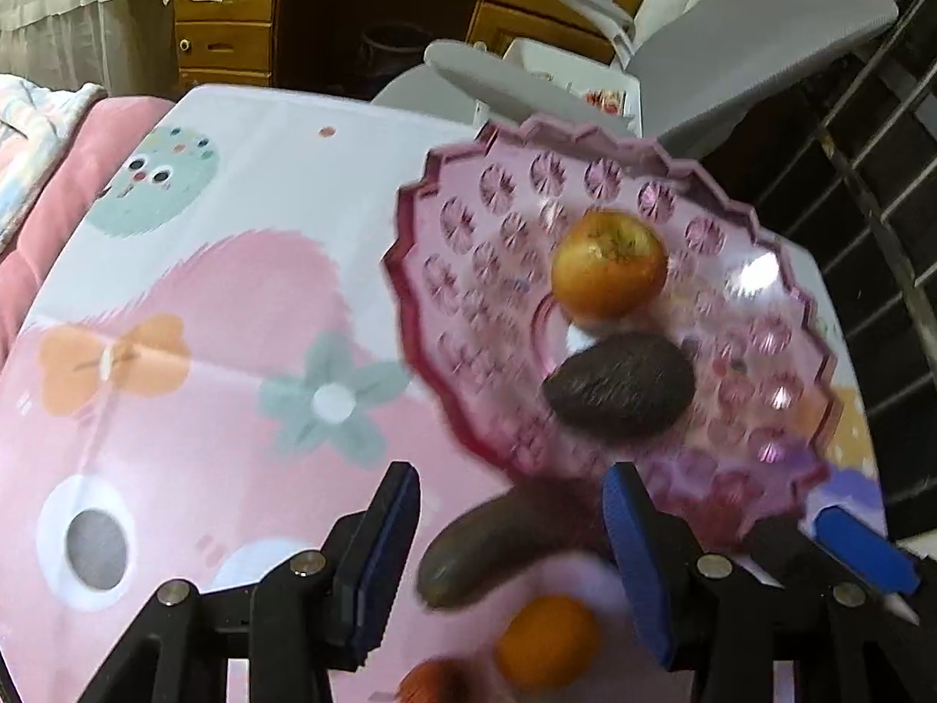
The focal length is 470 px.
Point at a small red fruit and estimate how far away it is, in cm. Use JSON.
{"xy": [437, 692], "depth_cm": 14.9}
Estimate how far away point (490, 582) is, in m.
0.20
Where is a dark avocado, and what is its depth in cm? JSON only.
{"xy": [618, 386], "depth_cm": 21.7}
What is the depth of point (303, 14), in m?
0.94
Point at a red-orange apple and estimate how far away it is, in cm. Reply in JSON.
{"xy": [608, 263], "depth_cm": 25.0}
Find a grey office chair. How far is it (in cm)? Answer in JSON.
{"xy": [740, 43], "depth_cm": 44.3}
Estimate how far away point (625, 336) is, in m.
0.23
